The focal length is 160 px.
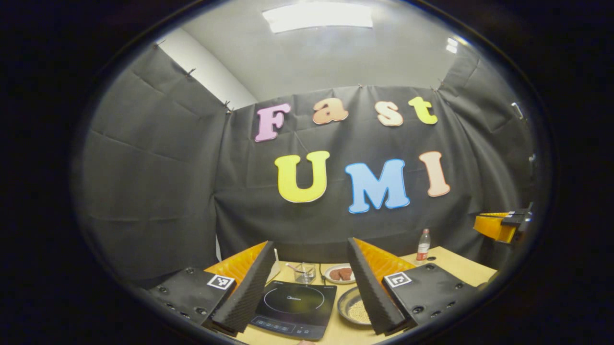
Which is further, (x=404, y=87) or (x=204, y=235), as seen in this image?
(x=404, y=87)

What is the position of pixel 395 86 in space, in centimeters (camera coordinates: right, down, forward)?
(76.2, -87.0, 95.8)

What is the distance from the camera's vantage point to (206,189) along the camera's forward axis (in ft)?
3.01

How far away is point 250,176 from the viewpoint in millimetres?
1003

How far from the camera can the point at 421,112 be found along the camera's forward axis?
86.2 centimetres

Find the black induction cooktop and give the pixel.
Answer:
(293, 307)

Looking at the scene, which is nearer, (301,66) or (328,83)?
(301,66)

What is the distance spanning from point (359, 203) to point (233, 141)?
106.6cm

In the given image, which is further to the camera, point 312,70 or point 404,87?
point 312,70

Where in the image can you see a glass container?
[304,271]

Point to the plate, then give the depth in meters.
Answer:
(342, 273), 0.599 meters

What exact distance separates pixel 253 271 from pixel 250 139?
114.9cm

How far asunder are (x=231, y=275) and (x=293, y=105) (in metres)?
1.27

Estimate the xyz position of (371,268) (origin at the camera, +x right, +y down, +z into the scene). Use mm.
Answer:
(46, 76, 84)

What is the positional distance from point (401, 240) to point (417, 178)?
44.4cm

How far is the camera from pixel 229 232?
0.93 meters

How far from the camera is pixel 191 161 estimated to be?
31.95 inches

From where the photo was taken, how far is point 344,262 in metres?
0.76

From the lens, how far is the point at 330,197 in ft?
2.86

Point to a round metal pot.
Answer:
[354, 308]

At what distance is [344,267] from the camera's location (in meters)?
0.68
